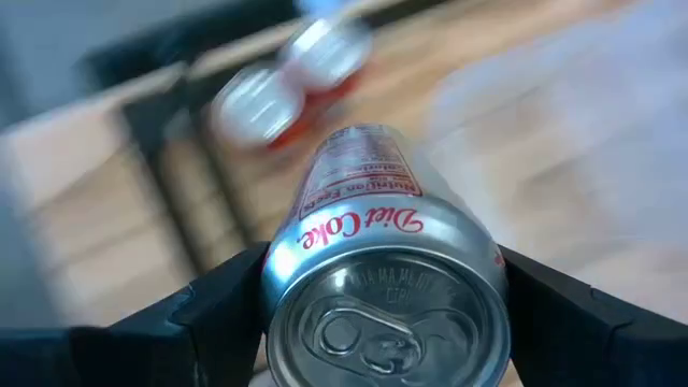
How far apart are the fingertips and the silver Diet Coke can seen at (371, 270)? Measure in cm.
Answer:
3.5
